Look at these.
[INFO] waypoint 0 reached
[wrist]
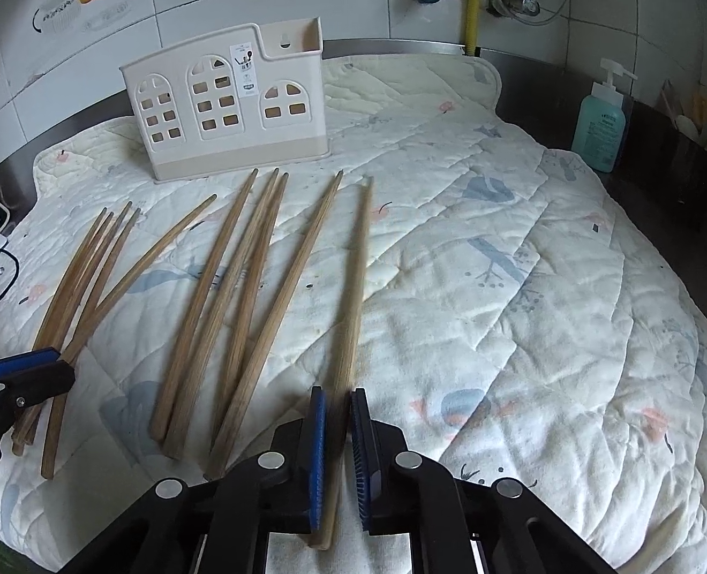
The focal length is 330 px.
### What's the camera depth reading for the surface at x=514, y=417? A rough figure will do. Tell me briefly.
I'd say 0.11 m.

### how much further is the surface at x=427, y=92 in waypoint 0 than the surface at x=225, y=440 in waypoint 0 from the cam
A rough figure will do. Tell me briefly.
Something like 0.30 m.

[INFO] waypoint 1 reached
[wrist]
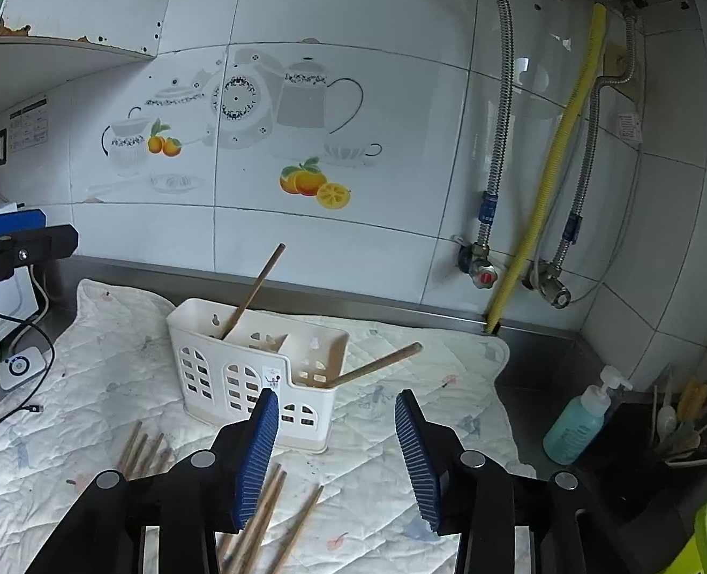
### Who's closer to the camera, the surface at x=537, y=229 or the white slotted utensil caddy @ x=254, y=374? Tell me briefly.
That's the white slotted utensil caddy @ x=254, y=374.

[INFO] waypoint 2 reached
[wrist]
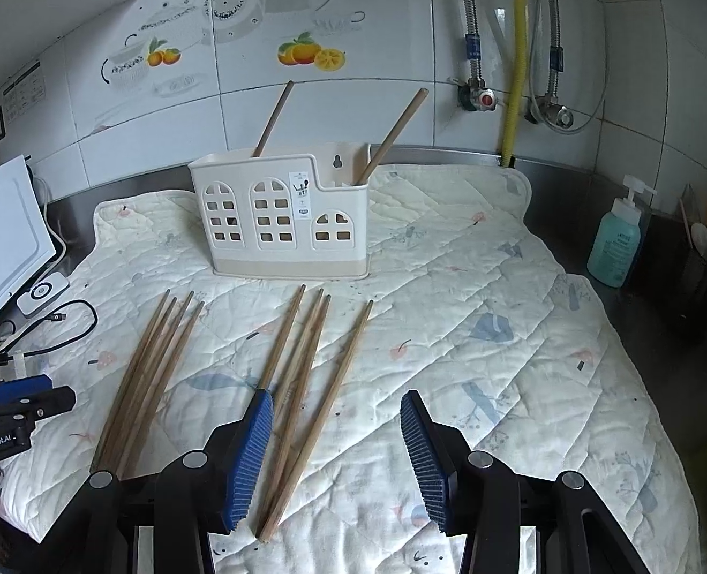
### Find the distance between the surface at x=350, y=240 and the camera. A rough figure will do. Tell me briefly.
I'd estimate 0.35 m.

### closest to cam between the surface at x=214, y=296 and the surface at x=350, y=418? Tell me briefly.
the surface at x=350, y=418

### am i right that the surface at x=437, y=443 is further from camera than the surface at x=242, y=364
No.

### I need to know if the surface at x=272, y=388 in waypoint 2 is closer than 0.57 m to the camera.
Yes.

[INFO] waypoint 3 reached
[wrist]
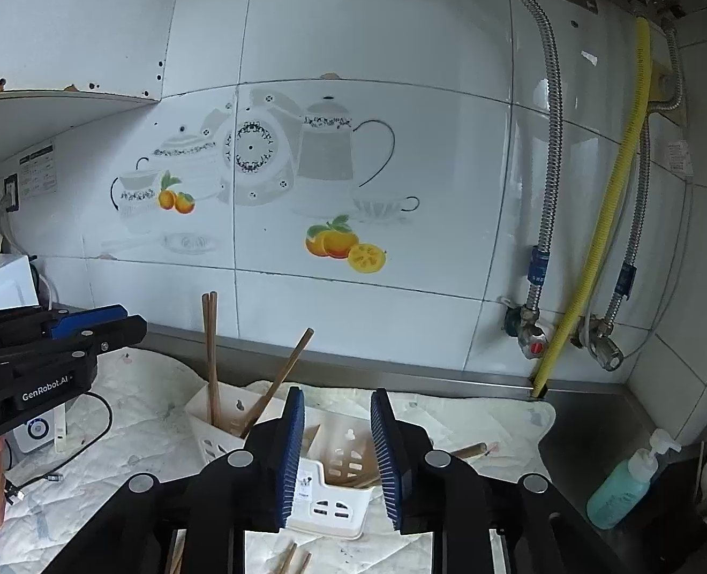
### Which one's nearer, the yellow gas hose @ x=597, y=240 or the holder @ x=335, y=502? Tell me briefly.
The holder is the nearer one.

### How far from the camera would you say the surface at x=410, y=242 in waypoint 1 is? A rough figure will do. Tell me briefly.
Depth: 0.47 m.

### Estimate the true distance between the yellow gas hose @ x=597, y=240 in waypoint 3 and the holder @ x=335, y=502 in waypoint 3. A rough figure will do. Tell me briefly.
Just about 0.40 m.

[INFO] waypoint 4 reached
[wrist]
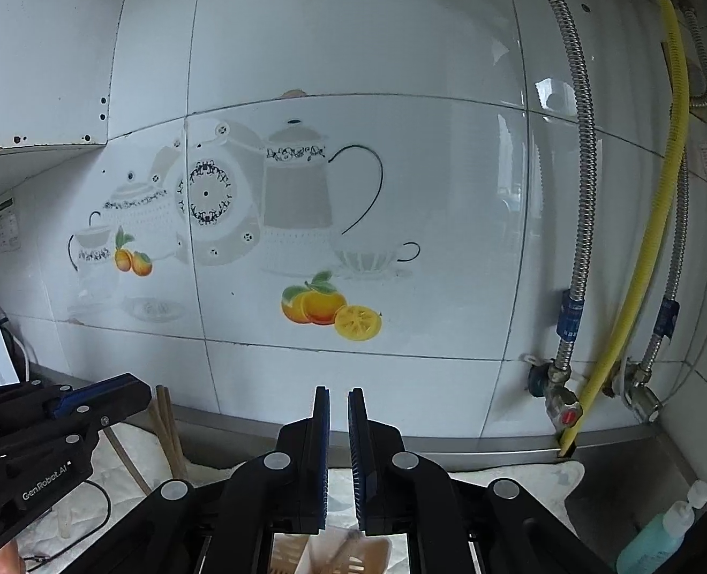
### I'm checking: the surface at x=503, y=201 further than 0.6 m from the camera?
No.

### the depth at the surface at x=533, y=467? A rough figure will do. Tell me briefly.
0.31 m or so.

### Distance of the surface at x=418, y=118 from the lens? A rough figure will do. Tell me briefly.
Roughly 0.26 m from the viewpoint.

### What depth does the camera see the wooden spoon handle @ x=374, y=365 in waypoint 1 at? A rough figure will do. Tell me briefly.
I'd estimate 0.27 m.

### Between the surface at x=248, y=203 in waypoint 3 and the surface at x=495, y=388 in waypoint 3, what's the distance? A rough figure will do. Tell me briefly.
Approximately 0.41 m.

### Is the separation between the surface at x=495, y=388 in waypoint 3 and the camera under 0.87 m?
Yes.

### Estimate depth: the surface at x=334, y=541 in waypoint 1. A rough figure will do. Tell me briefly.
Somewhere near 0.25 m.

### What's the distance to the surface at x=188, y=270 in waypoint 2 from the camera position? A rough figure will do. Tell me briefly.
About 0.40 m from the camera.

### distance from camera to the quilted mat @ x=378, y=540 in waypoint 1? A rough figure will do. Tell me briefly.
I'd estimate 0.26 m.

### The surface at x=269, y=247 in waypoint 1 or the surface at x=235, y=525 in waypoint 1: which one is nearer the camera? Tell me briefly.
The surface at x=235, y=525 in waypoint 1 is closest.

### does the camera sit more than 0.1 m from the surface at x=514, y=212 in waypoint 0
Yes.

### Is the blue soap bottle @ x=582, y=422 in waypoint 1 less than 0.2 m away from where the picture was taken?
No.

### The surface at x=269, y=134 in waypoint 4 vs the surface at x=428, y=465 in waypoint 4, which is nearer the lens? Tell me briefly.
the surface at x=428, y=465 in waypoint 4

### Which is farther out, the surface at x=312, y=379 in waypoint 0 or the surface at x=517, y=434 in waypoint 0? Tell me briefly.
It would be the surface at x=312, y=379 in waypoint 0.

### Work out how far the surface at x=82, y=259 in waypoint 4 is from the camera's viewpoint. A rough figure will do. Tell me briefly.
That's 0.34 m.

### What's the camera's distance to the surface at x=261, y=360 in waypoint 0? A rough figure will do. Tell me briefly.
Its depth is about 0.14 m.

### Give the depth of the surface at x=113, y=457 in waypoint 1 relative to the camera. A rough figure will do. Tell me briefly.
0.27 m or so.

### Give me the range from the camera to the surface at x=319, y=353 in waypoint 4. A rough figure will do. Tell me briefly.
About 0.34 m from the camera.

